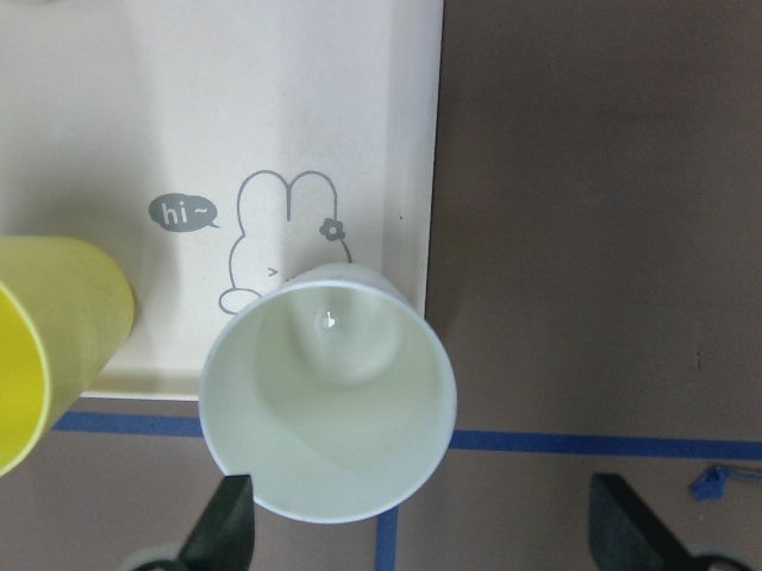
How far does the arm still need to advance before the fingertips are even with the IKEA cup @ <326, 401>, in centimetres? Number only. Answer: 7.8
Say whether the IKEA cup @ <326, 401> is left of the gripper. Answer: yes
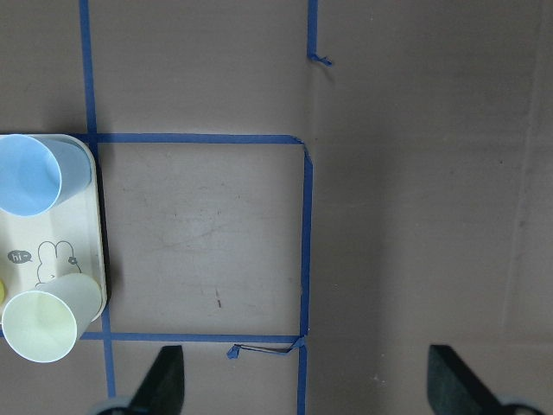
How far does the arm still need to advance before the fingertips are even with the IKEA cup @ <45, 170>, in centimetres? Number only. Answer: 29.2
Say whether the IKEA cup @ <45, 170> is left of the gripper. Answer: yes
